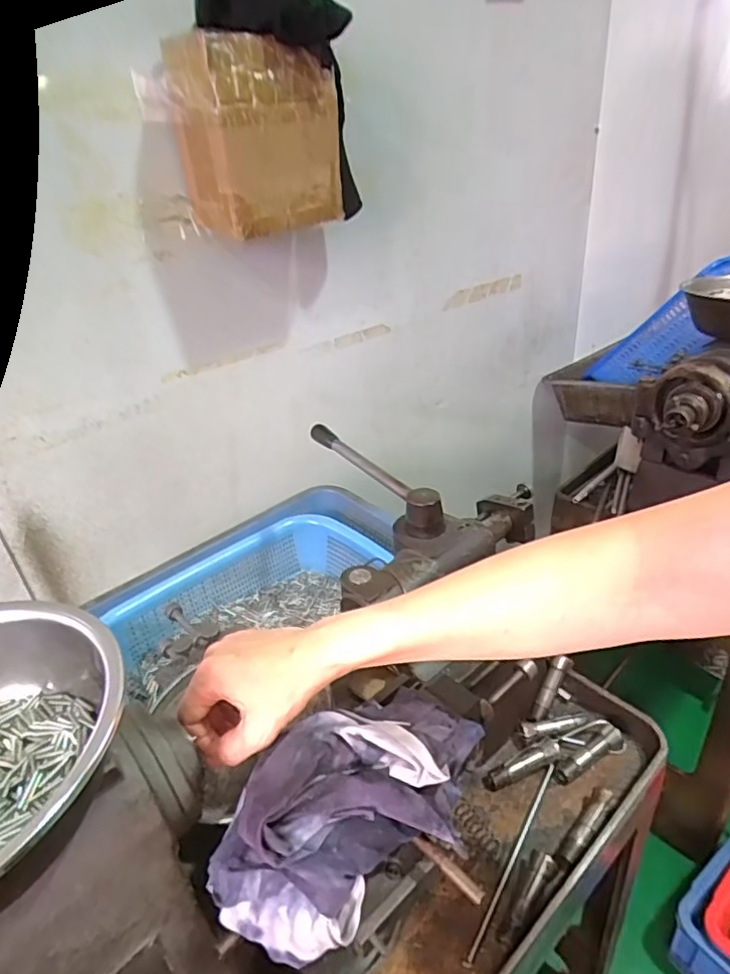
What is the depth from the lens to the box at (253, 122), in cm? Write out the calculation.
Opposite edges: (246, 33), (246, 241)
Real size across the view ≈ 23.2 cm
Size in pixels = 241 - 33 = 208 px
Focal length ≈ 570 px
Distance = focal length * real size / size in pixels = 570 * 23.2 / 208 = 63.6 cm
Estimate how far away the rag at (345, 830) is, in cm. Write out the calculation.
Opposite edges: (224, 929), (463, 718)
Real size across the view ≈ 19.4 cm
Size in pixels = sqrt((463 - 224)^2 + (929 - 718)^2) = 319 px
Distance = focal length * real size / size in pixels = 570 * 19.4 / 319 = 34.7 cm
